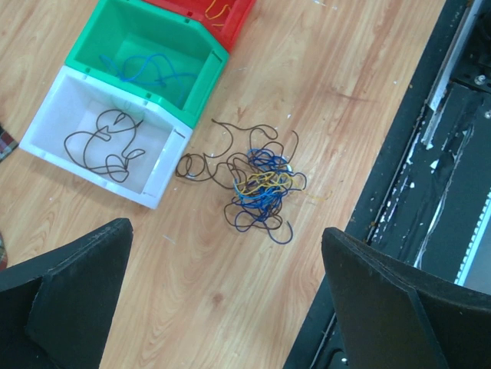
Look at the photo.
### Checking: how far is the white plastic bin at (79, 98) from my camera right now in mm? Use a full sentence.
The scene depth at the white plastic bin at (79, 98) is 465 mm.

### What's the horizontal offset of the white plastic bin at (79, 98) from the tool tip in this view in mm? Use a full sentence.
For the fingers to line up with the white plastic bin at (79, 98), the hand should shift 213 mm to the left.

